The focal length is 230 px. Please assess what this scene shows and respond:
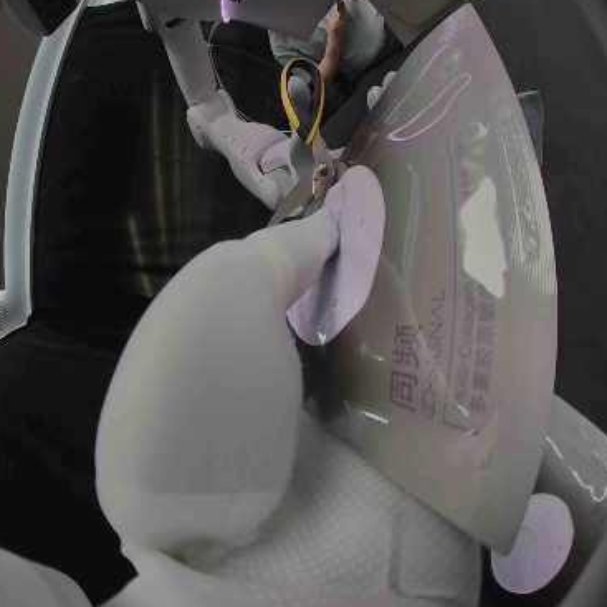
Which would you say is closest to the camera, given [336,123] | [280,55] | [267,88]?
[336,123]

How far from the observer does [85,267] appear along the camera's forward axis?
0.966m

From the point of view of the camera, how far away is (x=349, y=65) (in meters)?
0.867

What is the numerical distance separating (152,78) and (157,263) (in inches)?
34.70

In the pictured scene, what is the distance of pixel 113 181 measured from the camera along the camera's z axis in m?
0.915

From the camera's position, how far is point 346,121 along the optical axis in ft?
1.508

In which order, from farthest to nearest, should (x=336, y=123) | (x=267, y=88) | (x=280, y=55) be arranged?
(x=267, y=88) → (x=280, y=55) → (x=336, y=123)

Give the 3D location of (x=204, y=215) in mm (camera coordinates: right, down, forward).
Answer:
(-554, -399, 1142)

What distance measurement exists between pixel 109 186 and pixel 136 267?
433 millimetres

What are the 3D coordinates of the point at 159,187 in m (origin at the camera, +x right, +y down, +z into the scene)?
(-0.800, -0.527, 1.026)

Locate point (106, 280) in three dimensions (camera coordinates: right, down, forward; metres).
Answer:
(-1.218, -0.111, 1.047)

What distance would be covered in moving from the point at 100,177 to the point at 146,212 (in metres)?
0.365

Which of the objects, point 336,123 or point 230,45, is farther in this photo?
point 230,45

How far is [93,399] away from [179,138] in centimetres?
115.2

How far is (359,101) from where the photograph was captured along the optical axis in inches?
16.41

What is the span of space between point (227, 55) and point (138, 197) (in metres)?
0.850

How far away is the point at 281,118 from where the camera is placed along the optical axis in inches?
43.75

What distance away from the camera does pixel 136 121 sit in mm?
875

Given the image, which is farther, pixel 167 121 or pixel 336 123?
pixel 167 121

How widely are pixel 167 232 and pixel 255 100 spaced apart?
79.9cm

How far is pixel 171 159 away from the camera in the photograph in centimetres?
100.4

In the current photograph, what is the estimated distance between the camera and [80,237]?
912mm

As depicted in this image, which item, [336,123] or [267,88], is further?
[267,88]
